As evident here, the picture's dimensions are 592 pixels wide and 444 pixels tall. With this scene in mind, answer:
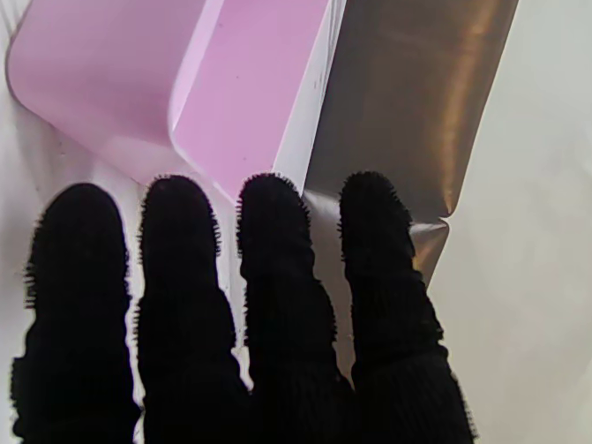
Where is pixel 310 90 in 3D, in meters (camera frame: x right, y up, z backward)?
(0.015, 0.140, -0.510)

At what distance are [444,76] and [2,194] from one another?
483 mm

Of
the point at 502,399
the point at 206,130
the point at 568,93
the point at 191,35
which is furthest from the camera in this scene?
the point at 502,399

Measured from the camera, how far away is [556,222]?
0.515 metres

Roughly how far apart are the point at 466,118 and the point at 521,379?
0.979 ft

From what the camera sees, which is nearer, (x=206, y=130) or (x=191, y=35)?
(x=191, y=35)

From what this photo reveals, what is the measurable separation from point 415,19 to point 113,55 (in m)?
0.478

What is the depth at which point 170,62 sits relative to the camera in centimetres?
13.5

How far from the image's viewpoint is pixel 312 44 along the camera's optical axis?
25.7cm

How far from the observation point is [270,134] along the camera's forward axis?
24.8 cm

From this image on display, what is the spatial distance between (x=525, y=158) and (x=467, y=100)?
9.0 centimetres

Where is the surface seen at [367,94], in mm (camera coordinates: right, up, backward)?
(84, 151, -564)

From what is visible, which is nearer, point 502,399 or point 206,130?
point 206,130

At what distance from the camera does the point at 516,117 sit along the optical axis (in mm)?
519

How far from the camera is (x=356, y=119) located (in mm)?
571

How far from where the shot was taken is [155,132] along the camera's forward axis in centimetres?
14.1

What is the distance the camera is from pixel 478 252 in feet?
1.779

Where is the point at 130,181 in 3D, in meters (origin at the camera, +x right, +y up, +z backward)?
(-0.079, 0.020, -0.232)

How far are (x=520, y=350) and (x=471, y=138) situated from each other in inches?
9.60

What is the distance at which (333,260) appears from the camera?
1.961 feet

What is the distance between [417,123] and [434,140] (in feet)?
0.092

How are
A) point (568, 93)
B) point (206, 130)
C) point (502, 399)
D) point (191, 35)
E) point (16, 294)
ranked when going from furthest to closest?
point (502, 399) → point (568, 93) → point (206, 130) → point (16, 294) → point (191, 35)

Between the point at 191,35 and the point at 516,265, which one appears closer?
the point at 191,35
